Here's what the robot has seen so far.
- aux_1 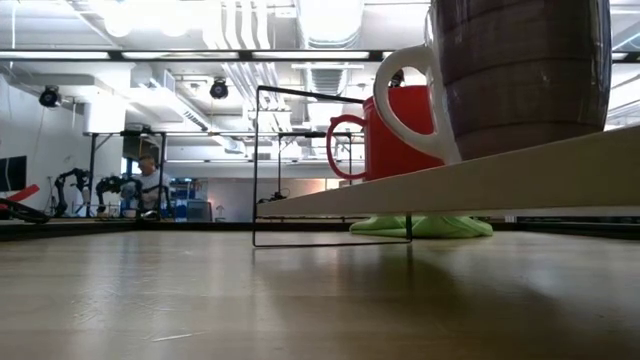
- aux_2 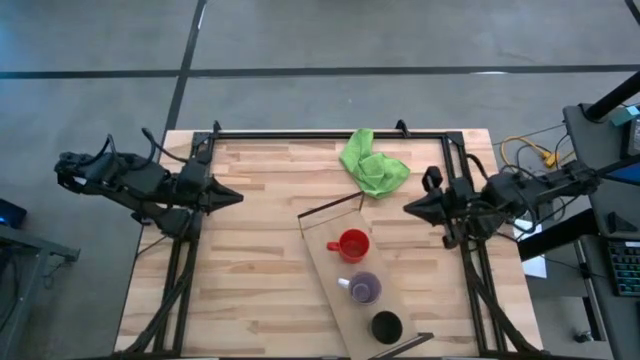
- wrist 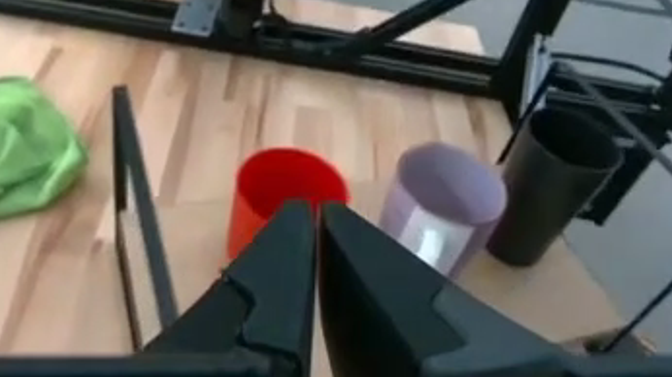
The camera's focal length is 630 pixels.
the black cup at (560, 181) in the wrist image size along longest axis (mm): 143
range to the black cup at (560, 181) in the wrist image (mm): 496
